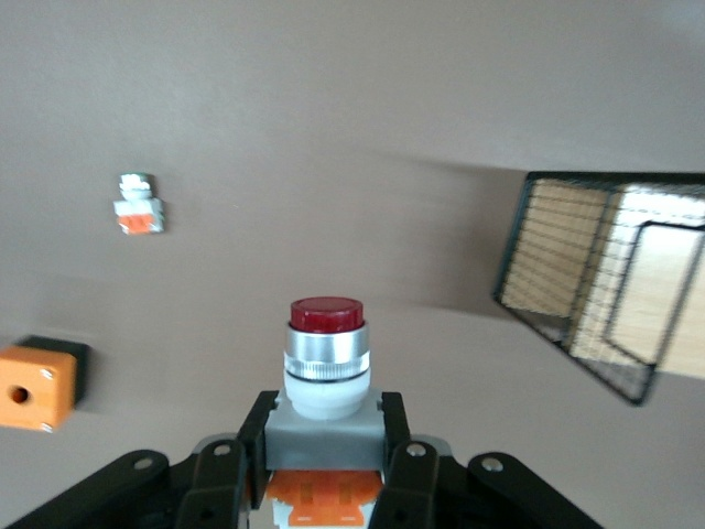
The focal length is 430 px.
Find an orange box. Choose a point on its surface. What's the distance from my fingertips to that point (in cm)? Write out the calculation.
Where the fingertips would meet: pixel (329, 430), depth: about 16.4 cm
Orange box: pixel (39, 385), depth: about 44.7 cm
Ahead = object depth - fingertip depth = 44.7 - 16.4 = 28.3 cm
Right of the fingertips: about -32.5 cm
Down from the fingertips: about 6.0 cm
Total distance = sqrt(ahead^2 + right^2 + down^2) = sqrt(28.3^2 + (-32.5)^2 + 6.0^2) = 43.5 cm
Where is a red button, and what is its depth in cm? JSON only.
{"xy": [326, 365], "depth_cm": 12.9}
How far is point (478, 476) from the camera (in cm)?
10.5
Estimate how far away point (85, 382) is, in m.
0.513
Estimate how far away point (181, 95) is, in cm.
44.8
